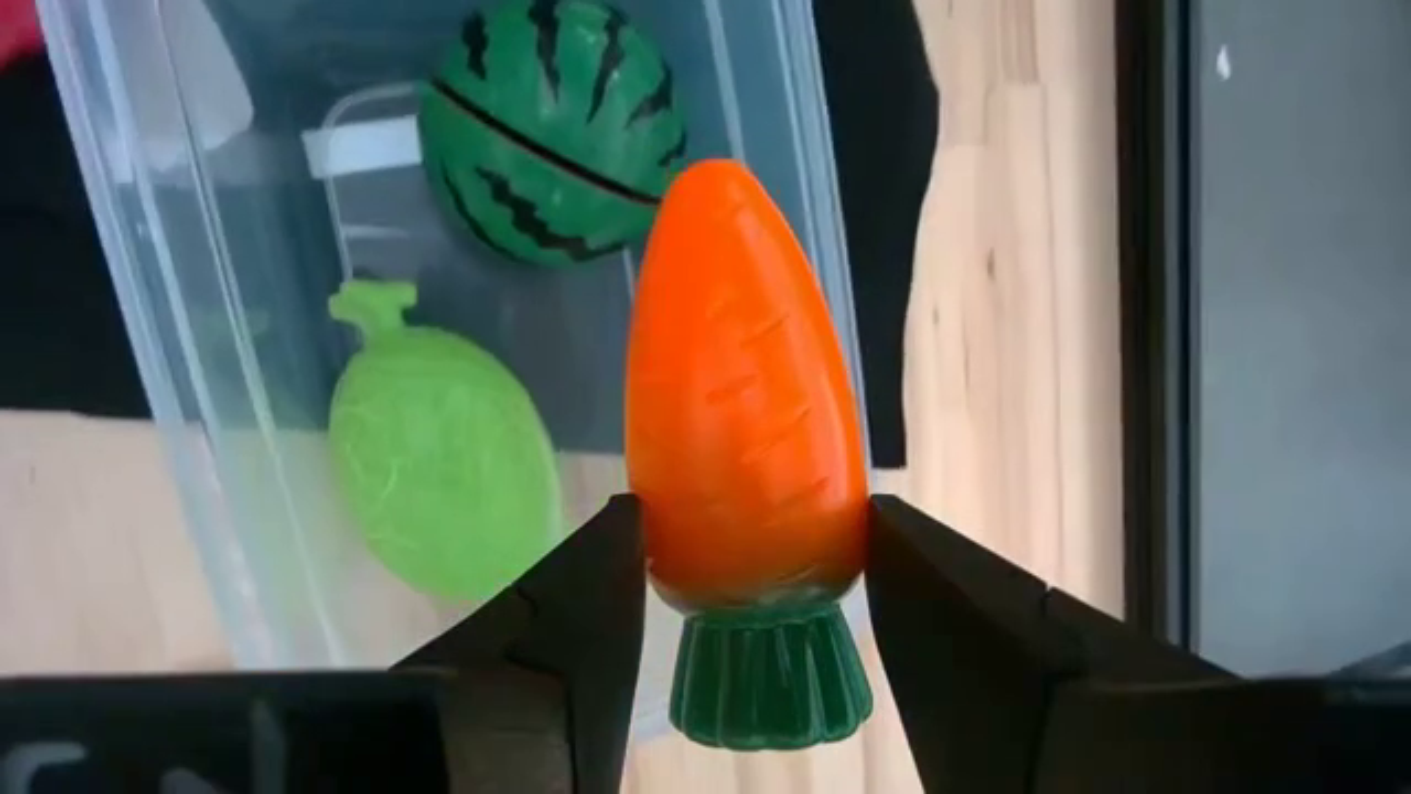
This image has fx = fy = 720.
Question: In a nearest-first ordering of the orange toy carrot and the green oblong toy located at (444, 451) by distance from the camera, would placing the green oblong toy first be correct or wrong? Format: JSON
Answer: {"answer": "wrong"}

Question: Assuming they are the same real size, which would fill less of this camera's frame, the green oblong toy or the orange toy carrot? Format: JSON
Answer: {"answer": "the green oblong toy"}

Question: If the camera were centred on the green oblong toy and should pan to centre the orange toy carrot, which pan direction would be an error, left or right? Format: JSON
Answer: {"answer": "left"}

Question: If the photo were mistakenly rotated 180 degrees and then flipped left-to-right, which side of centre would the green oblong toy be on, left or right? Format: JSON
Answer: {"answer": "left"}

